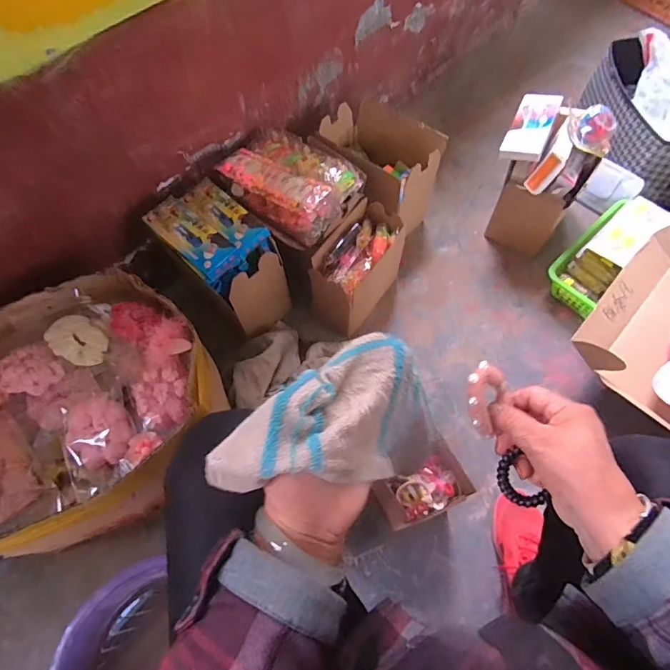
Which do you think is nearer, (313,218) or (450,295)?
(313,218)

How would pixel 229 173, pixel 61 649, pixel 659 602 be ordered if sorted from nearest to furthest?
1. pixel 659 602
2. pixel 61 649
3. pixel 229 173

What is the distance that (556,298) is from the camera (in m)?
0.981

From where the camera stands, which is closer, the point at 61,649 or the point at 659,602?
the point at 659,602

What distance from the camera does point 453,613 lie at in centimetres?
72.1

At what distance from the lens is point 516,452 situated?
359 millimetres

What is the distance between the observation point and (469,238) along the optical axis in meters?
1.083

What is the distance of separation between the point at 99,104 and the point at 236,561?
66.6 centimetres

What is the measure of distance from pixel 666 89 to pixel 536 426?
1186 millimetres

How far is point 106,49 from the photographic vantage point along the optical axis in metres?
0.589

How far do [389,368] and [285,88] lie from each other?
2.651 feet

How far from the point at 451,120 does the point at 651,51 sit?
50.3 centimetres

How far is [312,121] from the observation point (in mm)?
1023

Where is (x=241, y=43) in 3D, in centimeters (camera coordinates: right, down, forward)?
(-16.5, -51.0, 76.4)

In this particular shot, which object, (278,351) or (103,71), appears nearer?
(103,71)

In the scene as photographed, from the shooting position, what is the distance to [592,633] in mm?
350

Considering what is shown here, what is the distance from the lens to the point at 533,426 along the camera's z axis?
34.0 centimetres

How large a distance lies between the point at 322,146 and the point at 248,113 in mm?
164

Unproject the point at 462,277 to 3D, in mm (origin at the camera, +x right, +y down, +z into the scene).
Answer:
(298, -134, 1018)

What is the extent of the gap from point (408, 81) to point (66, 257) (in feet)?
3.449

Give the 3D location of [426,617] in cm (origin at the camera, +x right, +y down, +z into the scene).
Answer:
(15.0, 46.3, 71.5)

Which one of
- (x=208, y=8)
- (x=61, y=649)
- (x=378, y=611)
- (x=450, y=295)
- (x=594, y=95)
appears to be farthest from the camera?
(x=594, y=95)

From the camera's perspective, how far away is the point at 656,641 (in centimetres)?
27.7
